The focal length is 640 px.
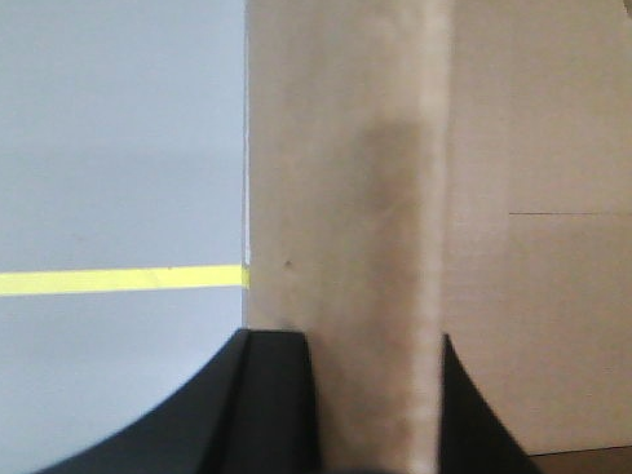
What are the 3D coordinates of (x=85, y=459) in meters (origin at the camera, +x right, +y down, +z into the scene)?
(-0.024, 0.023, 0.068)

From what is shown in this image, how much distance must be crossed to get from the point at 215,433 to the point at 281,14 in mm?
100

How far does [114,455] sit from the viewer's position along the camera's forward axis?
0.07 metres

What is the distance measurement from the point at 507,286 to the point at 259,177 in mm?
200

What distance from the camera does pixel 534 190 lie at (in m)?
0.34

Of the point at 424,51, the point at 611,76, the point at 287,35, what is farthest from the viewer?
the point at 611,76

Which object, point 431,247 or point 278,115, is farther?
point 278,115

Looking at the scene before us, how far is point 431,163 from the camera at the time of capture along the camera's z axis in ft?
0.24

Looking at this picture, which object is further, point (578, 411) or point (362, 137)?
point (578, 411)

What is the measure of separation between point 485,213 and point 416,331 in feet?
0.89

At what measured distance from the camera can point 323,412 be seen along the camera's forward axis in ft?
0.31

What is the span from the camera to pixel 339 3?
0.325 feet

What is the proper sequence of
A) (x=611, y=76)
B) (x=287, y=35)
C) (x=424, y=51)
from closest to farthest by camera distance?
(x=424, y=51) < (x=287, y=35) < (x=611, y=76)

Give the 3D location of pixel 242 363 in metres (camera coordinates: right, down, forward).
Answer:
(-0.011, 0.019, 0.098)

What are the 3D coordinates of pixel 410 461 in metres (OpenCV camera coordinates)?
(0.011, 0.026, 0.074)

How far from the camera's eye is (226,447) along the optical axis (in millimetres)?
77

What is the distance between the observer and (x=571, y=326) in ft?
1.14

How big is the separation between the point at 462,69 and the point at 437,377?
27.6 centimetres

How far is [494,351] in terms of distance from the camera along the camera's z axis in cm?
33.9

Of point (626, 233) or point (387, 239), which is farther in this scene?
point (626, 233)

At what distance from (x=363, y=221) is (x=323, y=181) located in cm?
2.3

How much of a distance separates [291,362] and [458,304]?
0.25 metres

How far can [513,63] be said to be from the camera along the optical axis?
0.34 meters
